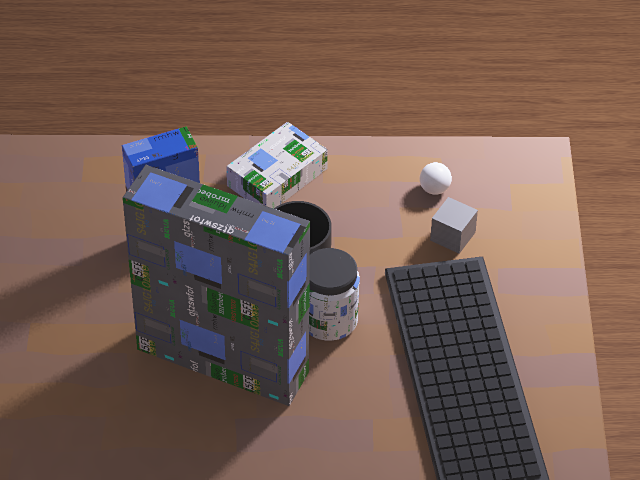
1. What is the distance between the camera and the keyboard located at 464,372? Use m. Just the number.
2.43
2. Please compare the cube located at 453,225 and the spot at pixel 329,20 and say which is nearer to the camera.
cube located at 453,225
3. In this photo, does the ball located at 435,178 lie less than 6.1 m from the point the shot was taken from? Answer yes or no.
Yes.
